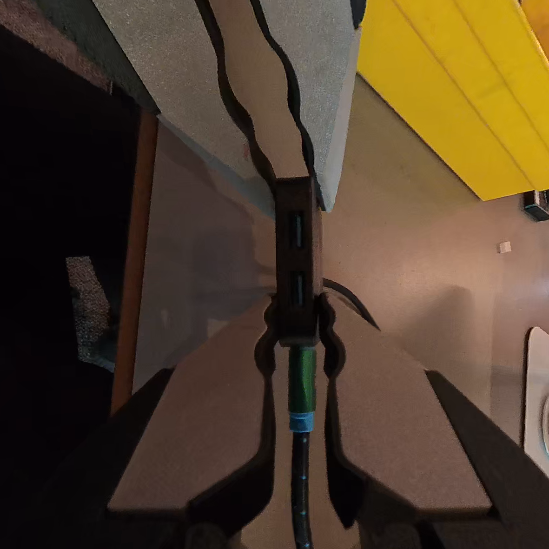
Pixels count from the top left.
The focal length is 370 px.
the green HDMI plug at pixel (301,379) z distance from camera (centimeters) = 13.3
Distance (point (212,548), the switch at pixel (297,254)) (centimeters) = 9.4
farther-by point (398,331) vs point (212,548) (centimeters) = 22.8
sensor-to-point (27,409) distance (centimeters) = 27.5
point (474,512) z-depth (centimeters) = 5.5
the switch at pixel (297,254) distance to camera (centimeters) = 13.2
measured depth of the yellow bin at pixel (483,56) (centimeters) = 25.4
dist the green HDMI plug at pixel (301,379) to the yellow bin at pixel (483,56) (centimeters) = 24.6
